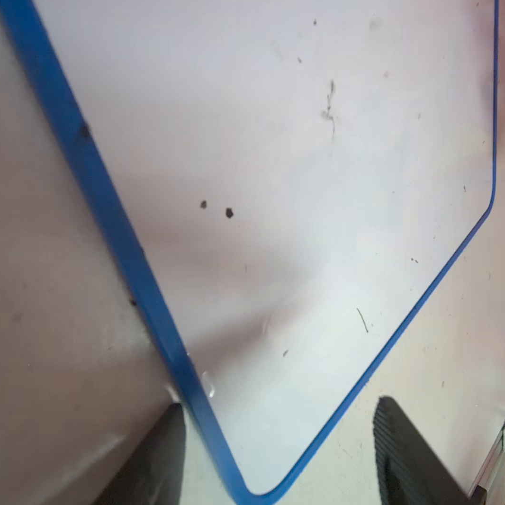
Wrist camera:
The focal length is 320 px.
How far forward of the tool tip is the blue-rimmed whiteboard seen at [277, 103], along the tool axis, in inches? Answer in JSON. -> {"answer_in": 2.0}
If the end effector should aim straight at the blue-rimmed whiteboard seen at [277, 103], what in-plane move is needed, in inches? Answer in JSON. Count left and up as positive. -> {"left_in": -0.1, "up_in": 3.1}
